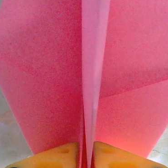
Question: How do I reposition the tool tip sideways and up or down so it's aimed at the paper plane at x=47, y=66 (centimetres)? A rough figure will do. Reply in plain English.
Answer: To point right at the paper plane at x=47, y=66, I need to shift 2 cm left and 4 cm up.

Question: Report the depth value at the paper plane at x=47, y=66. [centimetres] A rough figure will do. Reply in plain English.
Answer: Measured from the camera, the paper plane at x=47, y=66 is 9 cm away.

